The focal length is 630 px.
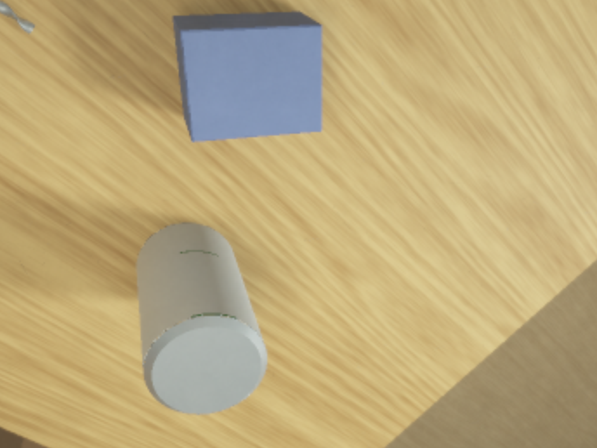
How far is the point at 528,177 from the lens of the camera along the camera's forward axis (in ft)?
1.57

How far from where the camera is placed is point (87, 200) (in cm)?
40.4

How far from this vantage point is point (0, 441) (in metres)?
0.90

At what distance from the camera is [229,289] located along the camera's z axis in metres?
0.36

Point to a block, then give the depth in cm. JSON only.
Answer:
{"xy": [249, 73], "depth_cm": 34.5}

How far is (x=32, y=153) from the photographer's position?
0.38 meters

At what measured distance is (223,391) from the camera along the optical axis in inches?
13.36

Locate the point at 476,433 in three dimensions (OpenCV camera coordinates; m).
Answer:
(0.463, 0.544, 1.567)

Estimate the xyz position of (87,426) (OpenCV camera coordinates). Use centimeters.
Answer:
(-16.1, 15.6, 47.6)

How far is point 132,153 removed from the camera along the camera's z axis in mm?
398

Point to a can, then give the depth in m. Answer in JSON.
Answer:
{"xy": [196, 322], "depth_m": 0.319}

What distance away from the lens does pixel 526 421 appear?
1.60 m
